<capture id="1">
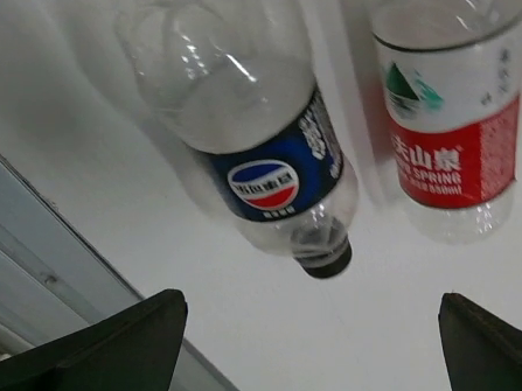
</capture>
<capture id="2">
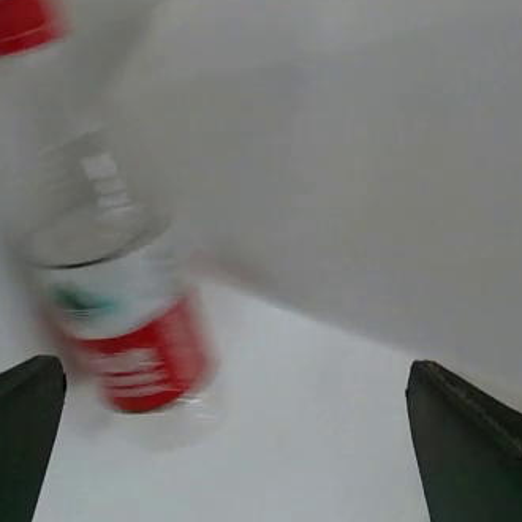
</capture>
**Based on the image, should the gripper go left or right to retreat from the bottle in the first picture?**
left

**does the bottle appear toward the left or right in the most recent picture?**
left

